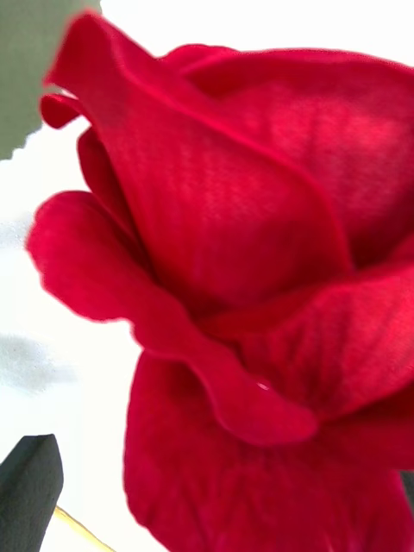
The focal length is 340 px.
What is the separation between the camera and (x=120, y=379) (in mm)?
111

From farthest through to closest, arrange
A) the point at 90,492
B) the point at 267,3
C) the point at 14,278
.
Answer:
the point at 90,492
the point at 14,278
the point at 267,3

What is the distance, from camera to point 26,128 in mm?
90

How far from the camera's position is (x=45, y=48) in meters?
0.084

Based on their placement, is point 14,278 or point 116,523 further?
point 116,523

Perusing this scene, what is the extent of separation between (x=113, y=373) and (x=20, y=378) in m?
0.033

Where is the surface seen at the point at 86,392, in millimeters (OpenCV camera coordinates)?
(-39, 39, 114)

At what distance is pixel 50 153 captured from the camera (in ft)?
0.301

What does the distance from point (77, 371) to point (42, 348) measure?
0.53 inches

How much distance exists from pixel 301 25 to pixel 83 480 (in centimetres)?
15.8

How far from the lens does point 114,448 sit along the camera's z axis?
119 millimetres

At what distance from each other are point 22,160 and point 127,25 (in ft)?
0.145

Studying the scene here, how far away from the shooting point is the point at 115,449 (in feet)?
0.392

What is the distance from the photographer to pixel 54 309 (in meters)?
0.105

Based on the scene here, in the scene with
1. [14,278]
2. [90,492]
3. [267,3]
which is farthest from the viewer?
[90,492]

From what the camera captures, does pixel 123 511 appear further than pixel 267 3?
Yes

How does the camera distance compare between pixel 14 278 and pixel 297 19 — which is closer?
pixel 297 19

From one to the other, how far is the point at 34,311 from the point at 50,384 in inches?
1.04

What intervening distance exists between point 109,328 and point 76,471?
0.202 feet

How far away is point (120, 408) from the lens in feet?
0.374

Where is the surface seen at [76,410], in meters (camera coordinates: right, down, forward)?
(-0.044, 0.046, 0.116)

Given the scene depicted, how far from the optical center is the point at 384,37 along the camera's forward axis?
0.077 m

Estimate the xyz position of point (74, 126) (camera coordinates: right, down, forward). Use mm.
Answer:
(-34, -40, 89)
